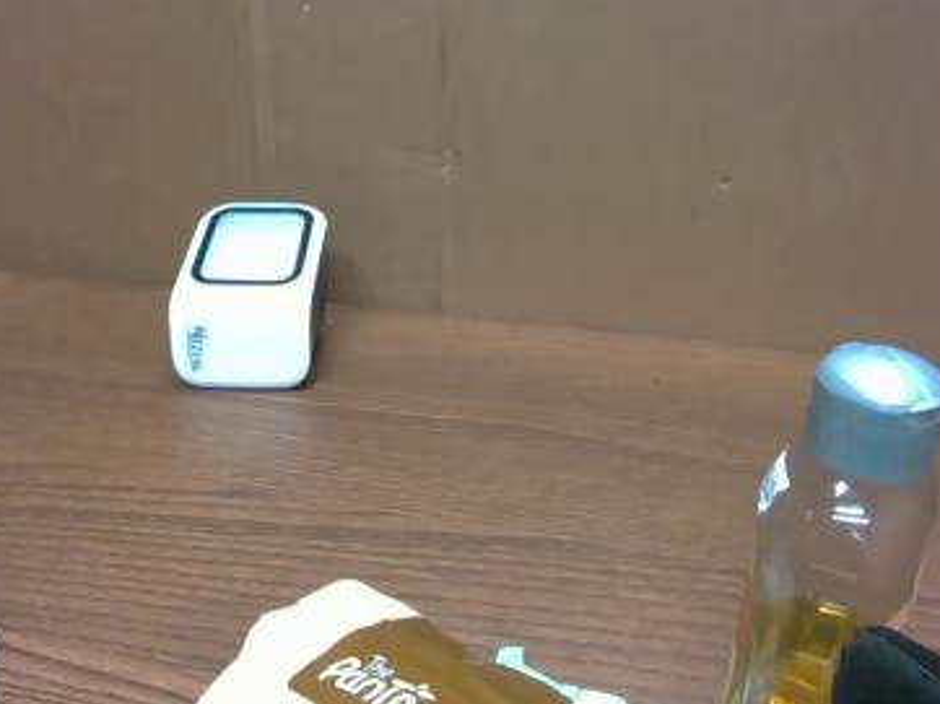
What does the white barcode scanner measure across? Measure in meters.
Answer:
Approx. 0.09 m.
Of the two, the bottle near column 847, row 494 and the white barcode scanner, which is closest to the camera?
Answer:
The bottle.
Give an estimate of the distance between the bottle near column 847, row 494 and the white barcode scanner near column 247, row 297. Measure in meters.
Answer:
Approx. 0.39 m.
